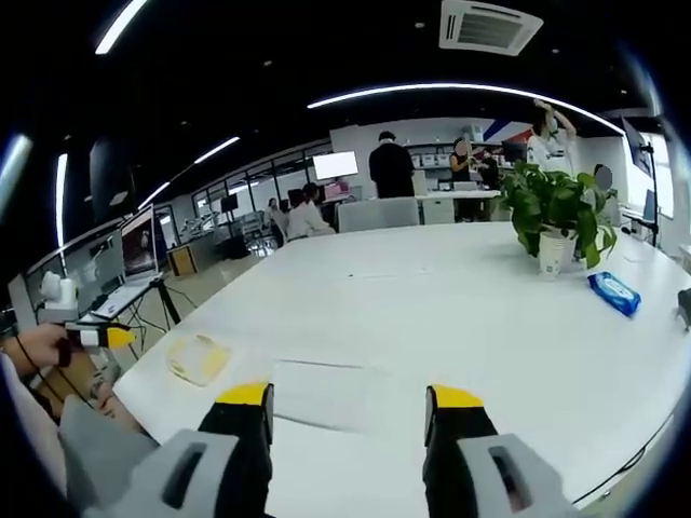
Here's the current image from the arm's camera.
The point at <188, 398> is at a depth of 284 mm.
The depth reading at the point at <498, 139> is 3523 mm.
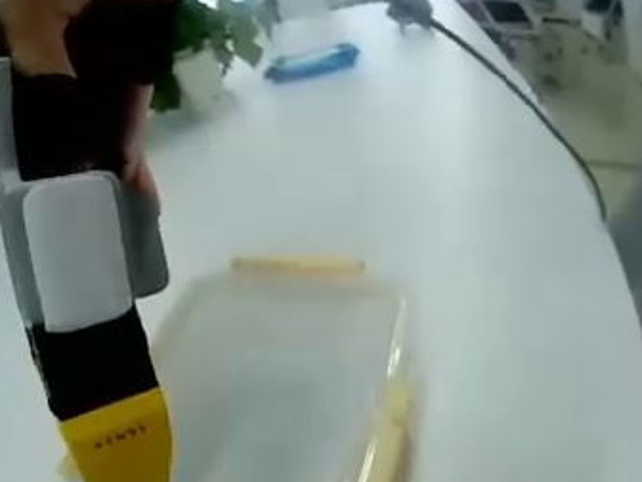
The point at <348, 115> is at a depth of 526 mm.
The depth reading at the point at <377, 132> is 461 mm.
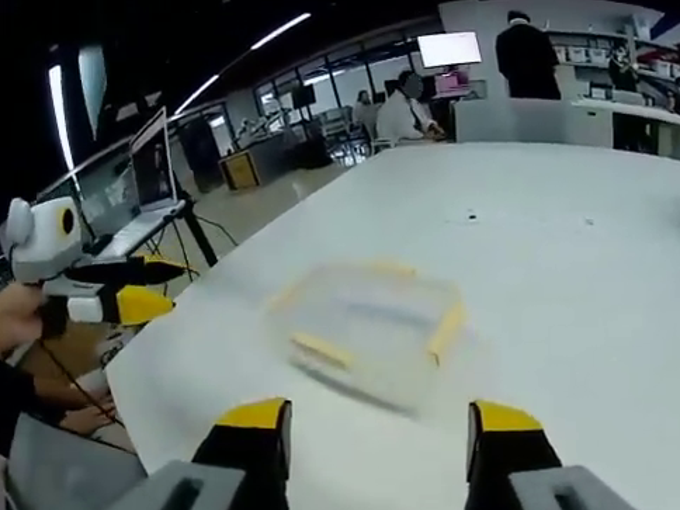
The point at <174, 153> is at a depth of 4902 mm.
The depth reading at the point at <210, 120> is 5169 mm.
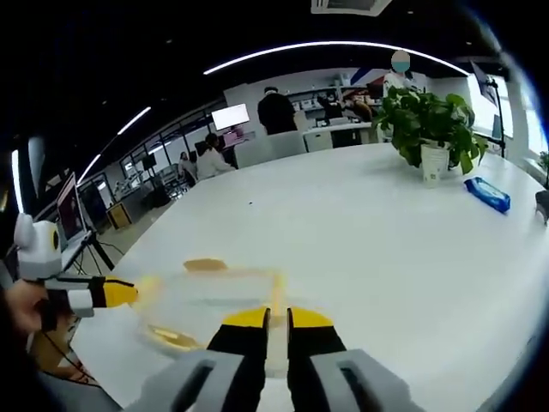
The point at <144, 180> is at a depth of 4052 mm.
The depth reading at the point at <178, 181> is 4283 mm.
